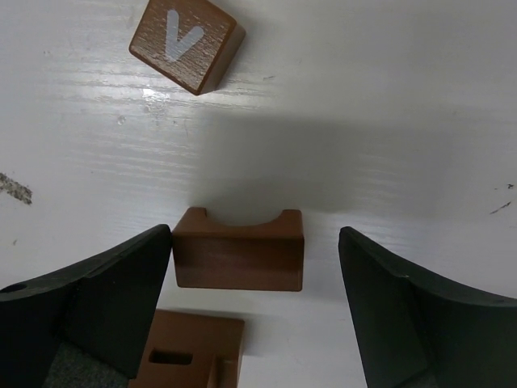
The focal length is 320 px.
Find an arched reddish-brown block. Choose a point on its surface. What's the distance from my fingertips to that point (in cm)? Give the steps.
Where the fingertips would meet: at (253, 232), depth ≈ 14.9 cm
Arched reddish-brown block: at (238, 249), depth ≈ 13.9 cm
Forward = object depth − fingertip depth = 13.9 − 14.9 = -1.0 cm
Right of the fingertips ≈ -0.6 cm
Down from the fingertips ≈ 0.6 cm
Total distance = √(forward² + right² + down²) = √((-1.0)² + (-0.6)² + 0.6²) = 1.3 cm
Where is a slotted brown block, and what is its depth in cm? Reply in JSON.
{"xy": [190, 352], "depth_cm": 16.5}
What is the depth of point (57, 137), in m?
0.16
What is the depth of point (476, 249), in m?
0.17
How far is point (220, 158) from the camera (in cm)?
15.6
